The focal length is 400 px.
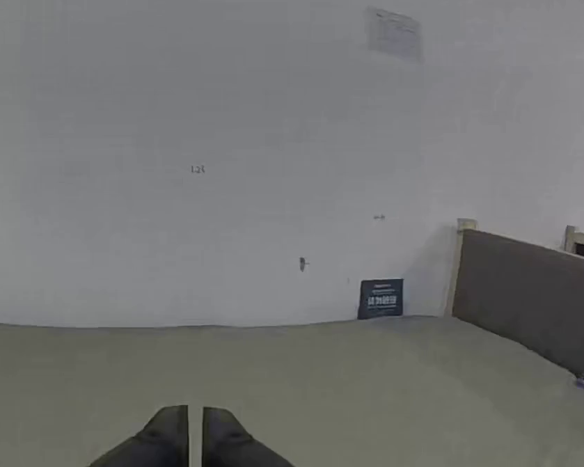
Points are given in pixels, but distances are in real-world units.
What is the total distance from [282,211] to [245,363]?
49.1 cm

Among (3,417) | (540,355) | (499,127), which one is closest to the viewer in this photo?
(3,417)

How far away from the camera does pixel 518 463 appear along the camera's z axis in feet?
1.866

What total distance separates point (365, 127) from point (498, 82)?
2.263ft

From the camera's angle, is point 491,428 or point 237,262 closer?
point 491,428

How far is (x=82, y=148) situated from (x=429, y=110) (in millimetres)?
1164

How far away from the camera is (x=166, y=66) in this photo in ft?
3.445

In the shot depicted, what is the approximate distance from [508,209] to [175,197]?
4.354 ft

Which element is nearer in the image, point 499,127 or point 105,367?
point 105,367

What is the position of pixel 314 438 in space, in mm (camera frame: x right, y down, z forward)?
(54, 365, 653)

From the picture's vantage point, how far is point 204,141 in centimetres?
111.7

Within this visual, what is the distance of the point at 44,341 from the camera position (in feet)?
2.881

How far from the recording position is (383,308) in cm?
139.2

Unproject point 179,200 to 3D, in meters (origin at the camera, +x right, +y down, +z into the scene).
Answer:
(-0.325, -0.099, 1.115)

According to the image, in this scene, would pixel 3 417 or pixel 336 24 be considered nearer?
pixel 3 417

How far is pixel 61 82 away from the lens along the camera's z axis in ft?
3.134

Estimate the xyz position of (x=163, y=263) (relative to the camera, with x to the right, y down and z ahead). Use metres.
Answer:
(-0.378, 0.089, 1.120)

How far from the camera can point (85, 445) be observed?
1.724 ft

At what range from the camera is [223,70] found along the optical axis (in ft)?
3.626

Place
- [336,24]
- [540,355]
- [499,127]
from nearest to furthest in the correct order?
1. [540,355]
2. [336,24]
3. [499,127]

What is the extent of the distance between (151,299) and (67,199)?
39.5cm

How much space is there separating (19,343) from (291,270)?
83.5cm

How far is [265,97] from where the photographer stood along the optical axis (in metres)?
1.156
